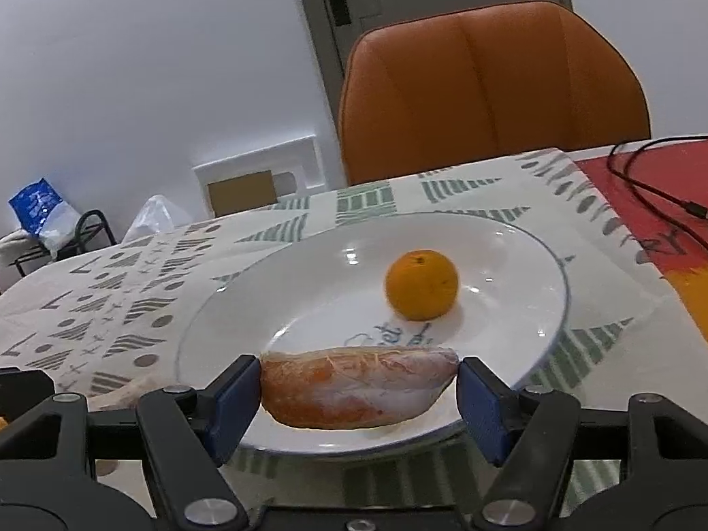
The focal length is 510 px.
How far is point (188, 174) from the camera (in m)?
1.816
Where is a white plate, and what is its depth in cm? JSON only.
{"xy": [314, 293], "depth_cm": 33.1}
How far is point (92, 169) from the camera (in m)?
1.814
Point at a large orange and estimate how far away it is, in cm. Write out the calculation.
Location: (420, 281)
Edge pixels: (384, 284), (458, 284)
Size in pixels = 458 - 384 = 74 px
Actual size: about 4.2 cm
Distance from the camera = focal length * actual size / size in pixels = 510 * 4.2 / 74 = 28.9 cm
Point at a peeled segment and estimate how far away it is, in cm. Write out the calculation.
Location: (337, 389)
Edge pixels: (359, 347), (359, 427)
Size in pixels = 427 - 347 = 80 px
Actual size: about 2.1 cm
Distance from the camera = focal length * actual size / size in pixels = 510 * 2.1 / 80 = 13.4 cm
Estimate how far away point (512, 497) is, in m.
0.059
